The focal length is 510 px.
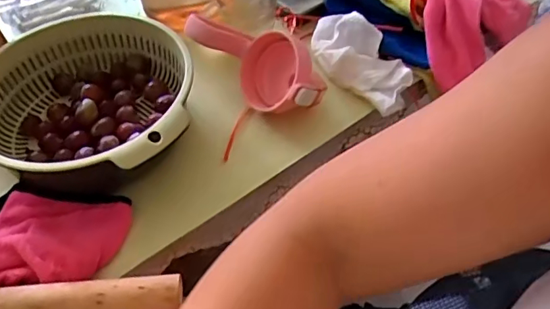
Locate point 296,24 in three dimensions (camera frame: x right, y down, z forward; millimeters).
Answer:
(28, -173, 674)

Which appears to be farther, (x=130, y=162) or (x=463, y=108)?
(x=130, y=162)

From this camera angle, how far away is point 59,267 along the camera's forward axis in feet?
1.396

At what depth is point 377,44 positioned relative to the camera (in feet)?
1.990

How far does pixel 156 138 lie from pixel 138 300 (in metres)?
0.137

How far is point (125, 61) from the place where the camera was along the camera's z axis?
59.7 centimetres

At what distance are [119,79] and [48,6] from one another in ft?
0.659

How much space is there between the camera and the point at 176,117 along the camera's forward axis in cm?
46.0

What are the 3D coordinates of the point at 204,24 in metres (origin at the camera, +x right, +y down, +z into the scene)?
(-0.077, -0.142, 0.551)

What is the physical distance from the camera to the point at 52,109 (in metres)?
0.551

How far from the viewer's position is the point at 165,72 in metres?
0.591

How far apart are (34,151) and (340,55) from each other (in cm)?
35.3

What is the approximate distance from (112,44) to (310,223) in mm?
396

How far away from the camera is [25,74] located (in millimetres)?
562

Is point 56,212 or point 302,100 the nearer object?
point 56,212

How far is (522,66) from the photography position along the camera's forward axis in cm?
24.8

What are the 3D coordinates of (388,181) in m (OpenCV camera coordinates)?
(0.064, 0.015, 0.296)

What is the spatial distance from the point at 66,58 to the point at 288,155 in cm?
29.1

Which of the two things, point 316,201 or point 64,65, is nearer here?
point 316,201

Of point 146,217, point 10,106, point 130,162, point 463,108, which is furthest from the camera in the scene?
point 10,106

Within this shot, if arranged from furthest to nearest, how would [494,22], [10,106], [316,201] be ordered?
[494,22], [10,106], [316,201]

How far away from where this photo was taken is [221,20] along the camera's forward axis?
23.65 inches

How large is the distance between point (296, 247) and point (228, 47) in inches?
12.09
